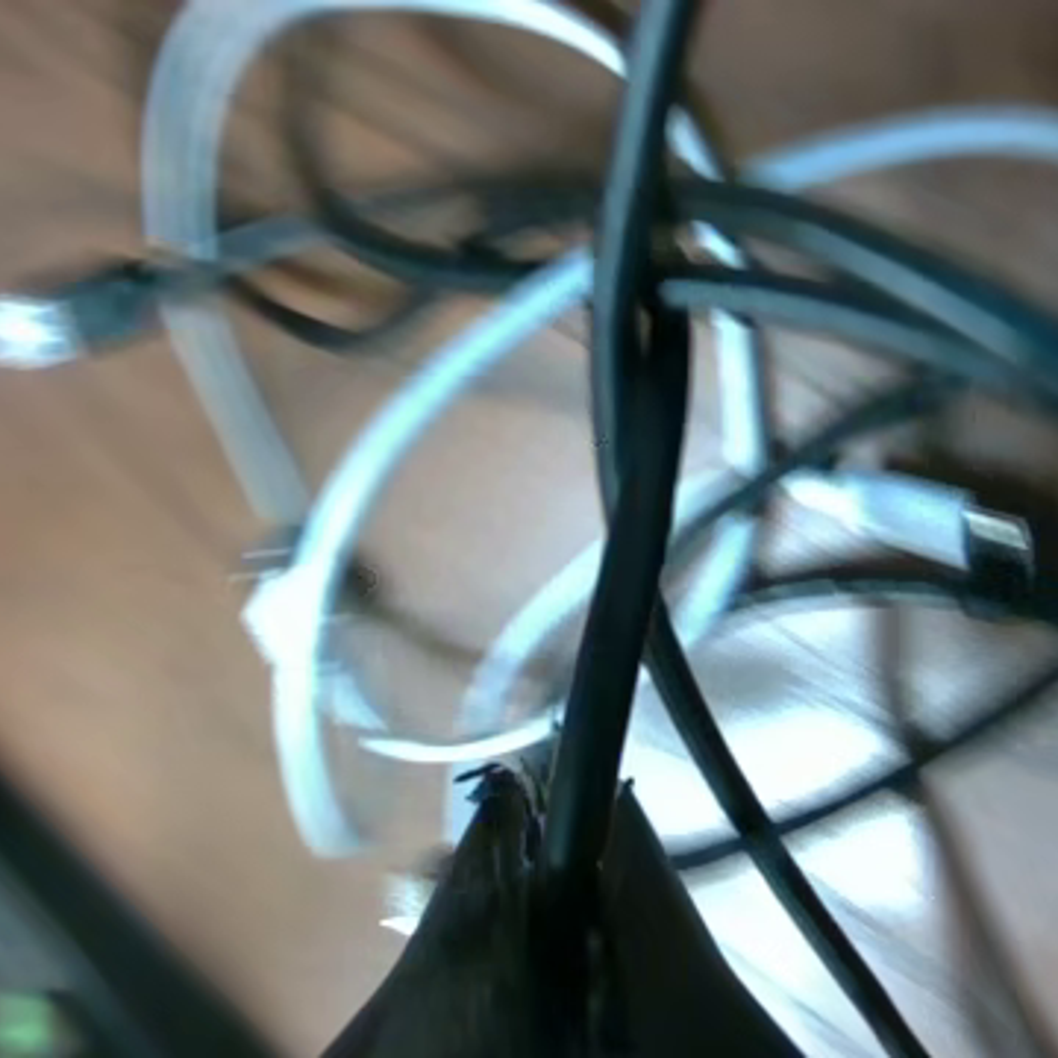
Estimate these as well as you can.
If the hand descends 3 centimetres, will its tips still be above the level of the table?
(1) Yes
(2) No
(1) Yes
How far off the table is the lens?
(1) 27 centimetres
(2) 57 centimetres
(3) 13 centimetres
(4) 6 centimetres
(3) 13 centimetres
